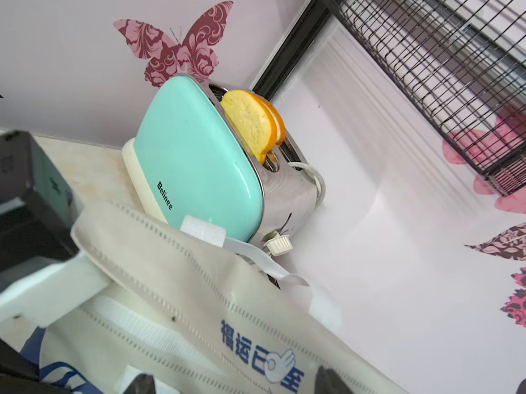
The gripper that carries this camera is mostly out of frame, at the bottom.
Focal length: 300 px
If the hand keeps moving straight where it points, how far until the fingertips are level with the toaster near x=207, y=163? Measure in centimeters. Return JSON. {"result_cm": 30.5}
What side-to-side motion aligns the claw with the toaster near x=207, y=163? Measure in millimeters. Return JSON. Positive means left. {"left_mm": 38}
